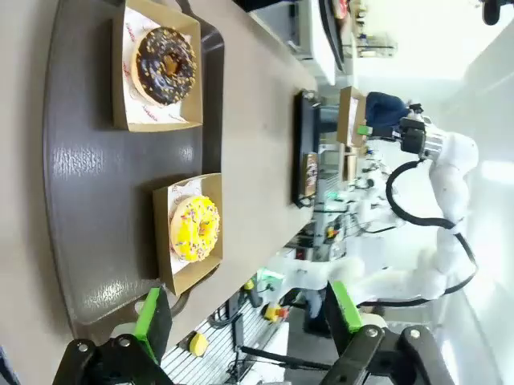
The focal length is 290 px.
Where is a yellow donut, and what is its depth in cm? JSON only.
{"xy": [195, 220], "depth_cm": 37.3}
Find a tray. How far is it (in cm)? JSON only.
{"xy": [104, 170], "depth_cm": 27.2}
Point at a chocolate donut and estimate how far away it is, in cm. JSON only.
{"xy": [163, 71], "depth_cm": 29.1}
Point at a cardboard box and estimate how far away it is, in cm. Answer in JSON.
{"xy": [352, 100], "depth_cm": 63.4}
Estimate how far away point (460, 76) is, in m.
3.155
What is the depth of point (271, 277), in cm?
112.5
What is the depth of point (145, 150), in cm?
32.4
